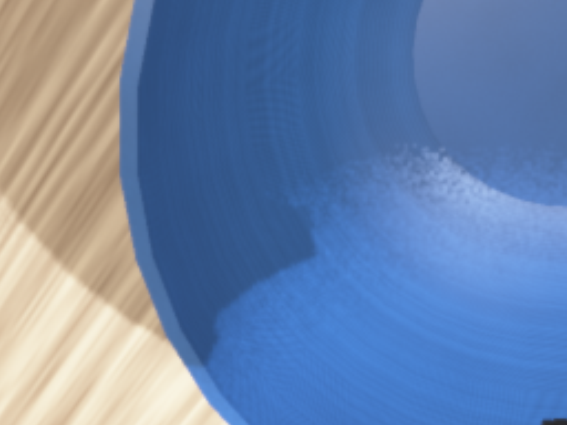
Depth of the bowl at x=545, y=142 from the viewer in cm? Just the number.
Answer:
25.3
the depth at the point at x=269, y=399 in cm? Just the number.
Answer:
21.9
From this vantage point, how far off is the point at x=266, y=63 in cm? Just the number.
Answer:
22.6
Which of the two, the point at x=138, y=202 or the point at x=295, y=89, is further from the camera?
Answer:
point at x=295, y=89
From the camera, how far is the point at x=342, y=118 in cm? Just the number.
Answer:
24.5
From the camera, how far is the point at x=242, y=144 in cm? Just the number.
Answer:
22.6
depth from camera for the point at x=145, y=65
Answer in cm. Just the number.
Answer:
18.3
